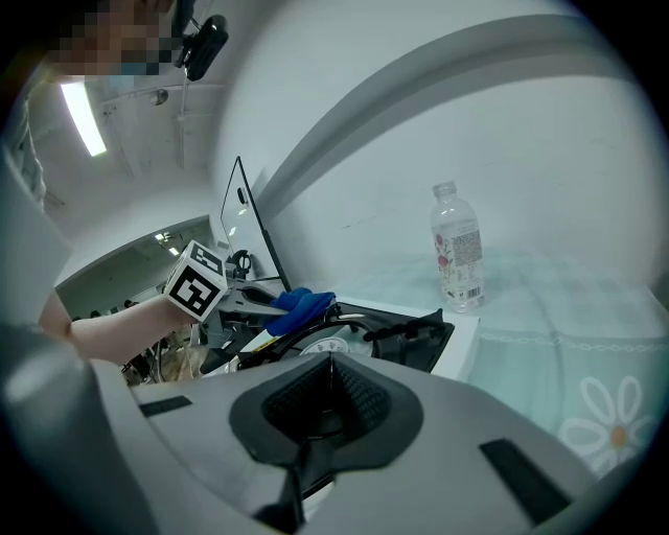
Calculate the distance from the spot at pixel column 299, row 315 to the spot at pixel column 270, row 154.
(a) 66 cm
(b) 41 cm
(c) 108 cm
(c)
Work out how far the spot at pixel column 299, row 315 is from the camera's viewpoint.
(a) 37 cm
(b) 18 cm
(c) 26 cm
(c)
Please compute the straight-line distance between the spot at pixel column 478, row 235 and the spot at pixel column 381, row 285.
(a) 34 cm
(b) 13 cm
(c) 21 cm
(a)
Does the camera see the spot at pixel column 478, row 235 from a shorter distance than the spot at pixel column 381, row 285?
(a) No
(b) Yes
(b)
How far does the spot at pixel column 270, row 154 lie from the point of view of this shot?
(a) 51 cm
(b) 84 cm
(b)
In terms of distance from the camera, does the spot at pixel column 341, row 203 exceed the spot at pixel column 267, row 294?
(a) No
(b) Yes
(b)
